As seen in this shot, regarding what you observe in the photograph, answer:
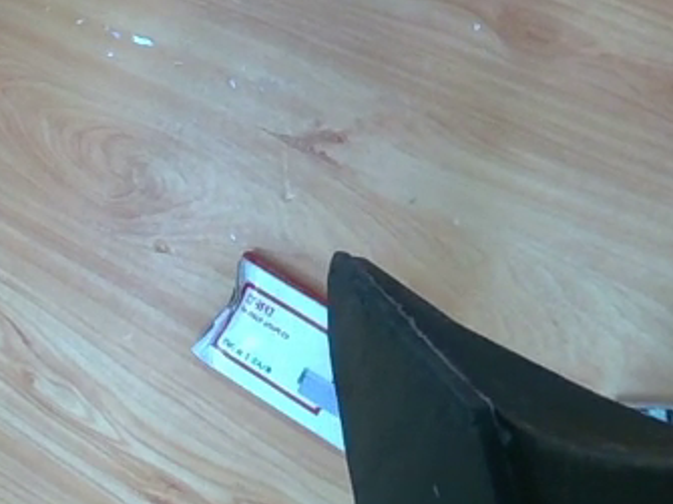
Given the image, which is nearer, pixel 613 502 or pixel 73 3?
pixel 613 502

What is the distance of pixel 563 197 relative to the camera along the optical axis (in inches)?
11.29

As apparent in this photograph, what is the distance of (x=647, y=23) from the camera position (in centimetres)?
27.8

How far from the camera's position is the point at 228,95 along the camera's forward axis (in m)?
0.301

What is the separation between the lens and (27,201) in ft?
1.043

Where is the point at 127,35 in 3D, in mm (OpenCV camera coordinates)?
(-76, -80, 305)

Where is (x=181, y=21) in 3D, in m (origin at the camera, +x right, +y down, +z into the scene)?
(-0.055, -0.083, 0.301)

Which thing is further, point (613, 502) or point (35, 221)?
point (35, 221)

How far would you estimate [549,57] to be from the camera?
283 millimetres

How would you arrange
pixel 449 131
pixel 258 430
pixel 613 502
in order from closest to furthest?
pixel 613 502
pixel 449 131
pixel 258 430

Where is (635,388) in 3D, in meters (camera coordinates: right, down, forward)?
(0.087, 0.040, 0.289)

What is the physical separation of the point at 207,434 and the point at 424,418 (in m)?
0.227

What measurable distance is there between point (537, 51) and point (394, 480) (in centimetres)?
20.2

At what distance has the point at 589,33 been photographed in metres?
0.280

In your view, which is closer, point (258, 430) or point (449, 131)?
point (449, 131)

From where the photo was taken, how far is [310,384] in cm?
29.4

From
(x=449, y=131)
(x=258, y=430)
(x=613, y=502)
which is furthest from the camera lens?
(x=258, y=430)

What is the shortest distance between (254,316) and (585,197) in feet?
0.362

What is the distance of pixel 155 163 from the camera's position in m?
0.308

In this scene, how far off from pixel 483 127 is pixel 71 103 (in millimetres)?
147

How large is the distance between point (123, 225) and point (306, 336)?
0.260 ft

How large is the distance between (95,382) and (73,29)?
13.4 centimetres

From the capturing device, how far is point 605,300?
0.288 metres
